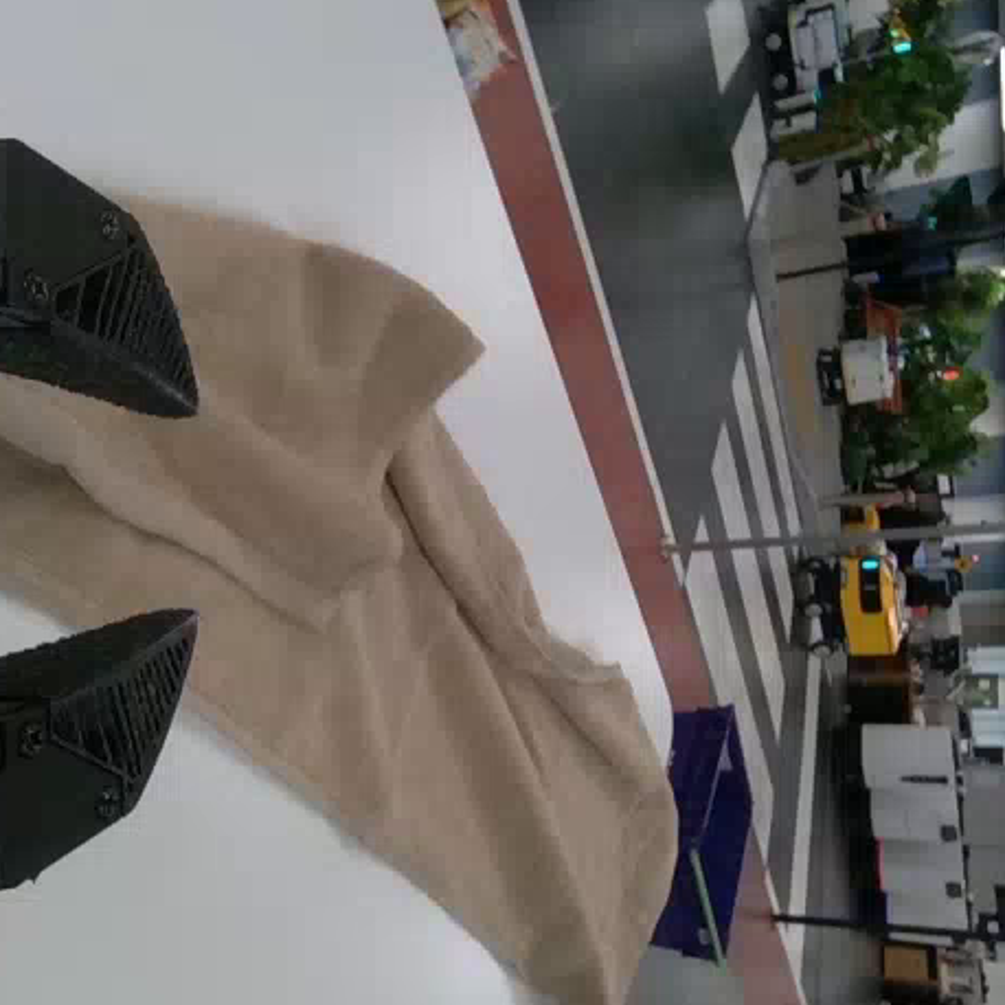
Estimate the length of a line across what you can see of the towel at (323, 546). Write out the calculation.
Physical size ≈ 21.1 cm
Edges: (202, 715), (472, 339)
Size in the image = √((472 - 202)² + (715 - 339)²) = 463 px
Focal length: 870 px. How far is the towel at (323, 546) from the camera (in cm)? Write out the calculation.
Depth = focal length × physical size / size in the image = 870 × 21.1 / 463 = 39.6 cm
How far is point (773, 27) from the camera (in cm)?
875.0
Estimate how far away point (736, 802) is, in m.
2.44
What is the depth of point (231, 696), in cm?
34.1
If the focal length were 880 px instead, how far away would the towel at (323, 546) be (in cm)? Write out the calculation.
Depth = focal length × physical size / size in the image = 880 × 21.1 / 463 = 40.1 cm
